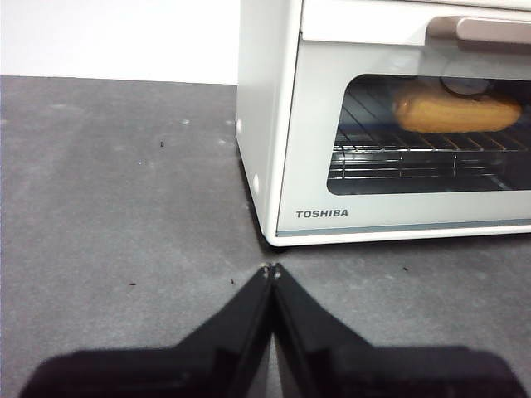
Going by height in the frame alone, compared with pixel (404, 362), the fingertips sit higher.
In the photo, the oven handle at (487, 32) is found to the right of the gripper.
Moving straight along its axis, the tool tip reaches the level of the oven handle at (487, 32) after 10.9 cm.
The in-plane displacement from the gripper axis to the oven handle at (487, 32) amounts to 11.1 cm right and 8.4 cm up.
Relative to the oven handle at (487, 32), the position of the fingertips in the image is lower.
